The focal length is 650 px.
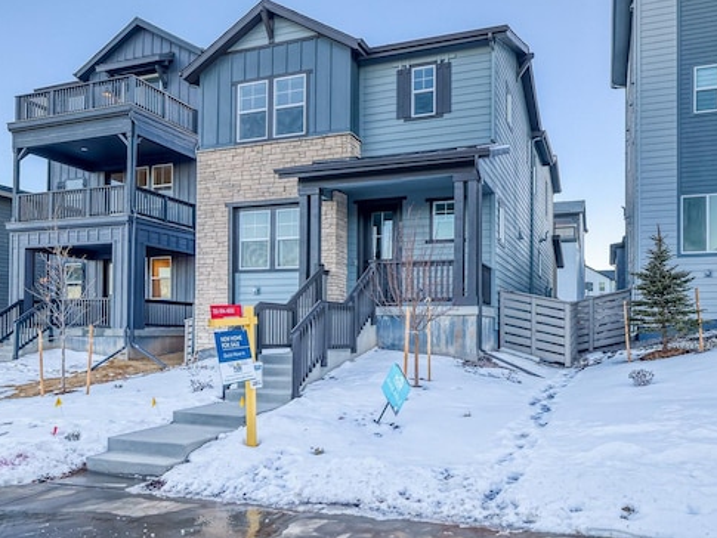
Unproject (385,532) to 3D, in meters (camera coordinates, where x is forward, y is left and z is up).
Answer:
(5.23, -0.21, -2.12)

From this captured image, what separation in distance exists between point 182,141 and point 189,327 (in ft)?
21.7

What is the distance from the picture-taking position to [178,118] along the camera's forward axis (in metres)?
20.1

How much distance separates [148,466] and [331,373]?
433 cm

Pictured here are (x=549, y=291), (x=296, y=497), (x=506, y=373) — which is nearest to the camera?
(x=296, y=497)

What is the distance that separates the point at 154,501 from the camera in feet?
20.5

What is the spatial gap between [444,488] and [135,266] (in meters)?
13.7

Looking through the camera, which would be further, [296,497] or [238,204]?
[238,204]

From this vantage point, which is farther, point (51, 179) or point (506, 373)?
point (51, 179)

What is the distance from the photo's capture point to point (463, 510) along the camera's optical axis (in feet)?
18.6

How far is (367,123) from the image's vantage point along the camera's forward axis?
15378 mm

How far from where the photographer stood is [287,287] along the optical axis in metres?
15.1

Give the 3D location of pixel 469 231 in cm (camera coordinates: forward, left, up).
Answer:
(1276, -215, 74)

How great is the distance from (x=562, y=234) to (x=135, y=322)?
24533mm

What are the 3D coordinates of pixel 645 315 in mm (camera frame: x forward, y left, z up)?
(13260, -5703, -924)

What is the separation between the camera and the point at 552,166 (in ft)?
88.2

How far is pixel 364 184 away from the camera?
44.3 feet

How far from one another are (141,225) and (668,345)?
1363cm

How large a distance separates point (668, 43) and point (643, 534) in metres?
15.2

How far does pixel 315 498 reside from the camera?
242 inches

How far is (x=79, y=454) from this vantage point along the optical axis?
790 centimetres

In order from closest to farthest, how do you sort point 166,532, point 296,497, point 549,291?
point 166,532 → point 296,497 → point 549,291

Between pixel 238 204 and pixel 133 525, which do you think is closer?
pixel 133 525
